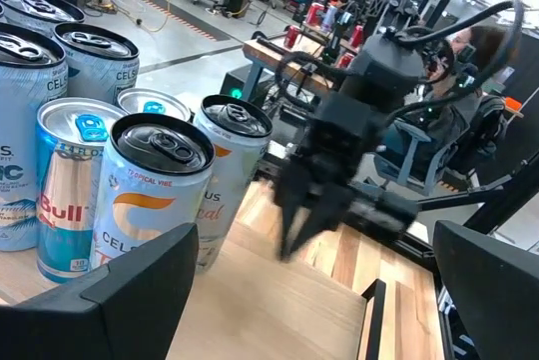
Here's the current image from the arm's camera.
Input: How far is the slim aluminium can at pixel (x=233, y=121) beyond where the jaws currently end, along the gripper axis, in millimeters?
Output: 121 mm
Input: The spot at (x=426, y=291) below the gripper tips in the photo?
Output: yes
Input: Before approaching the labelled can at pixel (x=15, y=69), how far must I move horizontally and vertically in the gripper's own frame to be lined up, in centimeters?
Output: left: 15.3 cm; up: 5.4 cm
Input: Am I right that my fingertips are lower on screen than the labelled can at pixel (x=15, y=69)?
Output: yes
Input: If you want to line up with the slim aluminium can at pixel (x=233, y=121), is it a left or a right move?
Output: left
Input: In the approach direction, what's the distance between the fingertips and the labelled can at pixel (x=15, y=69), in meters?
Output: 0.083 m
